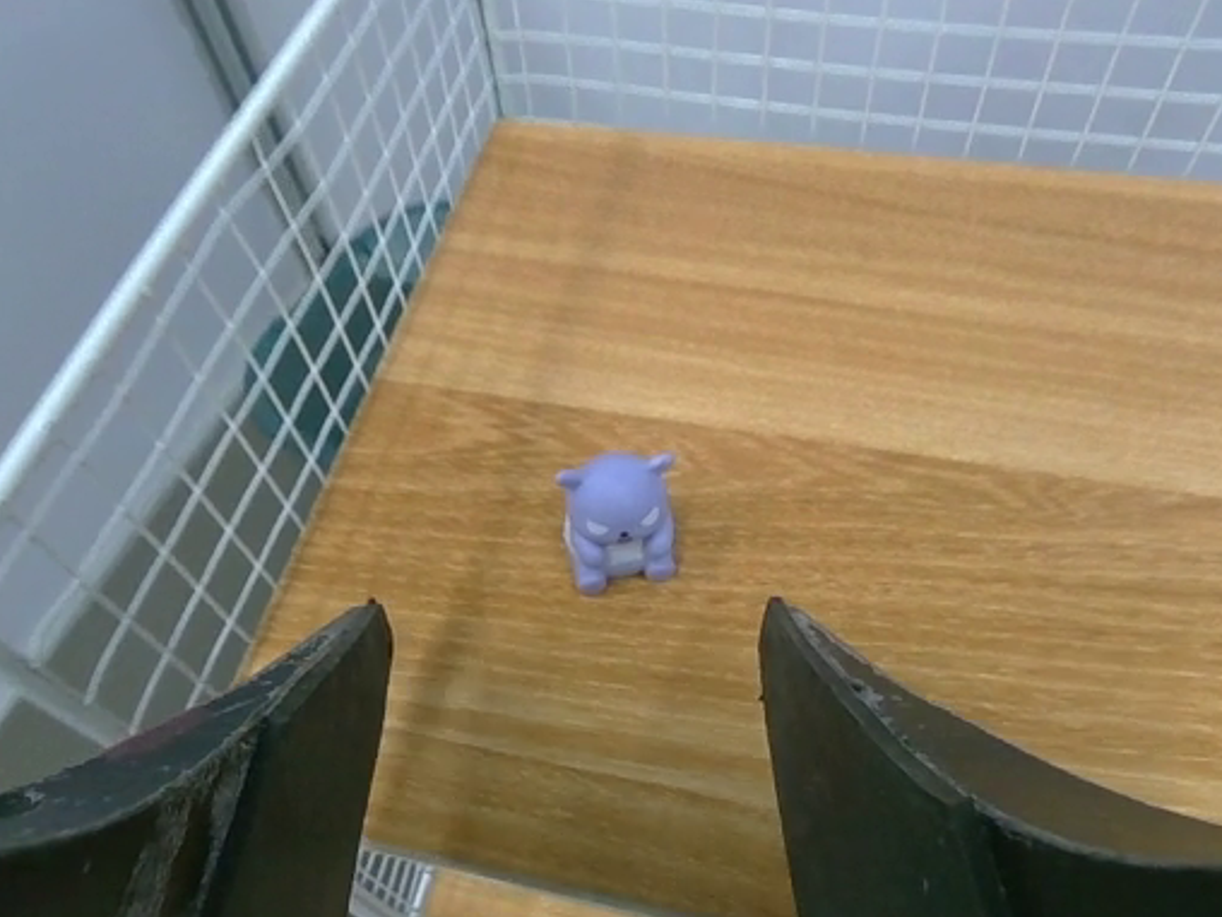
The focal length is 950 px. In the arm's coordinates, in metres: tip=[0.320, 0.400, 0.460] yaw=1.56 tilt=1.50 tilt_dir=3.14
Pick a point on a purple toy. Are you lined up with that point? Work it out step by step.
Purple toy: pixel (617, 530)
Spot straight below the gripper: (589, 687)
Error right in the picture ≈ 0.007 m
Error up in the picture ≈ 0.021 m
Picture right, in the arm's axes = (cos(yaw), sin(yaw)) = (cos(1.56), sin(1.56)) = (0.011, 1.000)
Picture up, in the arm's axes = (-sin(yaw), cos(yaw)) = (-1.000, 0.011)
Move = error right * picture right + error up * picture up = 0.007 * (0.011, 1.000) + 0.021 * (-1.000, 0.011) = (-0.021, 0.007) m
Target = tip + move = (0.320, 0.400) + (-0.021, 0.007) = (0.299, 0.407) m
Distance to move = sqrt((-0.021)^2 + 0.007^2) = 0.022 m
Lined up (within 0.02 m)? 0.022 >= 0.02, so no
